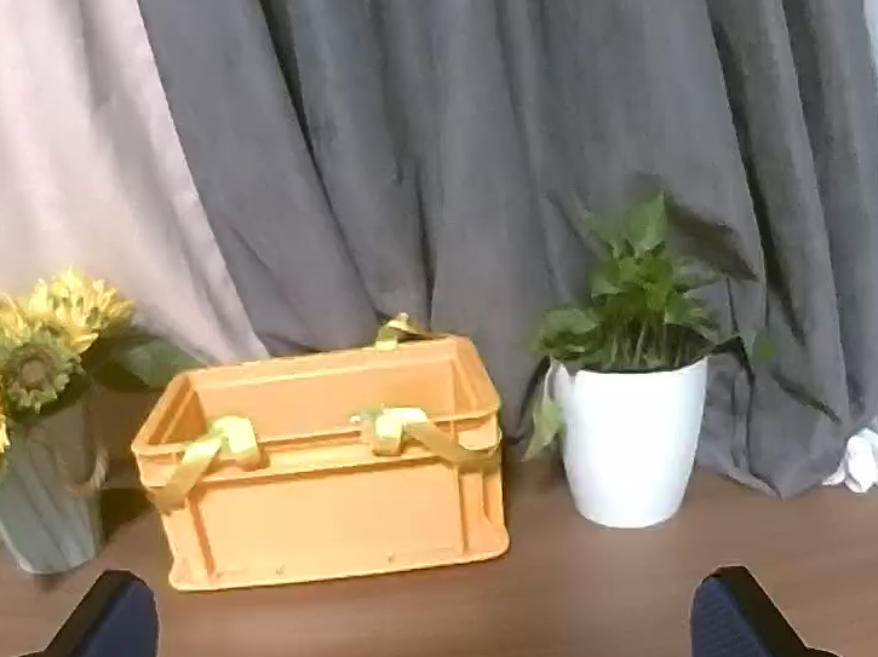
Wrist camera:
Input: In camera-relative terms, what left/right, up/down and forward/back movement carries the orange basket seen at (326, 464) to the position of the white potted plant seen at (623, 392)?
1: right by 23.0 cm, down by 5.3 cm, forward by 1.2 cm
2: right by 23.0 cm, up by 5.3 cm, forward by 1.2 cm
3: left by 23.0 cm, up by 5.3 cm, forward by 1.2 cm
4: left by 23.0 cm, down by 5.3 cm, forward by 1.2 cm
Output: 2: right by 23.0 cm, up by 5.3 cm, forward by 1.2 cm
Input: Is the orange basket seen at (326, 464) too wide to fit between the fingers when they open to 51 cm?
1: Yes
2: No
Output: 2: No
